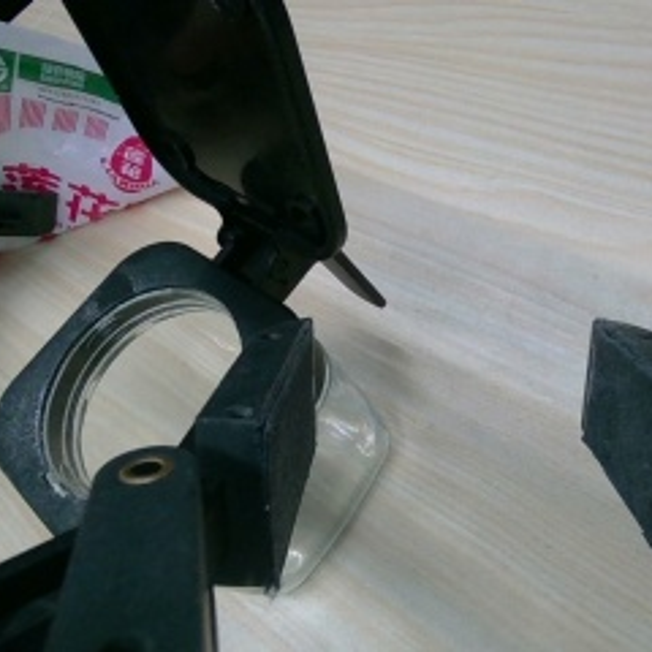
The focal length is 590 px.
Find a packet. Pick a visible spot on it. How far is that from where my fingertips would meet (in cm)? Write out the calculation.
Where the fingertips would meet: at (447, 370), depth ≈ 11.2 cm
Packet: at (31, 131), depth ≈ 27.2 cm
Forward = object depth - fingertip depth = 27.2 - 11.2 = 16.0 cm
Right of the fingertips ≈ -18.0 cm
Down from the fingertips ≈ -9.9 cm
Distance = √(forward² + right² + down²) = √(16.0² + (-18.0)² + (-9.9)²) = 26.0 cm
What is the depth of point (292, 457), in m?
0.086
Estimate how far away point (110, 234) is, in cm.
30.0
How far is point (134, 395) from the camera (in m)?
0.249
